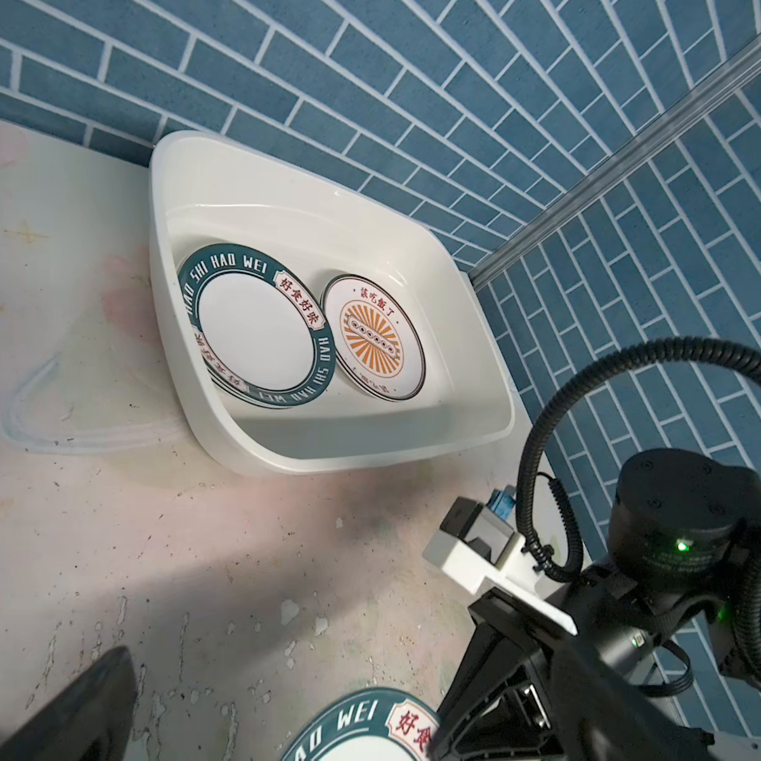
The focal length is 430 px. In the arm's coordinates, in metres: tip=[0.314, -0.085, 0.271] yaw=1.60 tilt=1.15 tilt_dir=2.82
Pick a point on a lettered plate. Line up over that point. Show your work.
Lettered plate: at (377, 725)
Going straight down, the gripper lands at: (95, 683)
Error right in the image ≈ 0.234 m
Error up in the image ≈ -0.028 m
Image right, in the arm's axes = (cos(yaw), sin(yaw)) = (cos(1.60), sin(1.60)) = (-0.029, 1.000)
Image up, in the arm's axes = (-sin(yaw), cos(yaw)) = (-1.000, -0.029)
Move = error right × image right + error up × image up = 0.234 × (-0.029, 1.000) + (-0.028) × (-1.000, -0.029) = (0.021, 0.235) m
Target = tip + move = (0.314, -0.085) + (0.021, 0.235) = (0.335, 0.150) m
Distance to move = √(0.021² + 0.235²) = 0.236 m
Lined up already (within 0.02 m)? 0.236 ≥ 0.02, so no
